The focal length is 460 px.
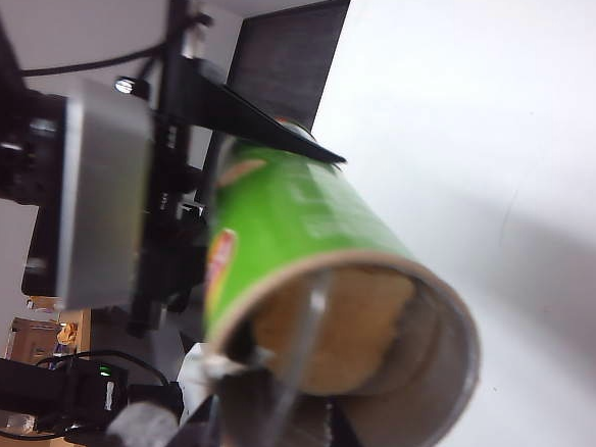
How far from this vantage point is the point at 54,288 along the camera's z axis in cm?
16.5

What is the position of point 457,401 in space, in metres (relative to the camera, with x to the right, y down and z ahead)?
(0.043, 0.048, 0.125)

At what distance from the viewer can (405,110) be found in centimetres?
42.8

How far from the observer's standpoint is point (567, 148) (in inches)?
10.85

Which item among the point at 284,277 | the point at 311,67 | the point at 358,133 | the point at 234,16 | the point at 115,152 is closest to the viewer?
the point at 284,277

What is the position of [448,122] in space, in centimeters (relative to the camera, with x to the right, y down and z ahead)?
(12.2, -8.2, 37.3)

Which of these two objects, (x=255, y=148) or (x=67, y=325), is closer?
(x=255, y=148)

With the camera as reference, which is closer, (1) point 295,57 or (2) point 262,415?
(2) point 262,415

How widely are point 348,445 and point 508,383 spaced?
242 mm

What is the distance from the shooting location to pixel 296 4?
218.4 centimetres

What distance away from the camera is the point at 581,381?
0.244 metres

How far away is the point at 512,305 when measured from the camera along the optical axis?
11.37 inches

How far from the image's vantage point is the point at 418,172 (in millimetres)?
394

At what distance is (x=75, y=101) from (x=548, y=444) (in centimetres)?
28.2

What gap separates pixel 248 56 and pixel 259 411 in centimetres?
296.4

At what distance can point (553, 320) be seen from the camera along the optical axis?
0.263m

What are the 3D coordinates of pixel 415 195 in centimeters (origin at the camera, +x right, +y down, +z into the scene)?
(10.0, -2.4, 39.2)

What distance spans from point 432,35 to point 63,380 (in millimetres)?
503

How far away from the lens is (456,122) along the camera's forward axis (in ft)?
1.196

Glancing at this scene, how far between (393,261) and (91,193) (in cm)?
10.5

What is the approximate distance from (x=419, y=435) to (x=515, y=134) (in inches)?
9.71

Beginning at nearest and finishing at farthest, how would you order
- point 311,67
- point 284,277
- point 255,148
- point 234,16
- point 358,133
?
point 284,277 < point 255,148 < point 358,133 < point 311,67 < point 234,16

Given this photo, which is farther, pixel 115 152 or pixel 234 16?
pixel 234 16
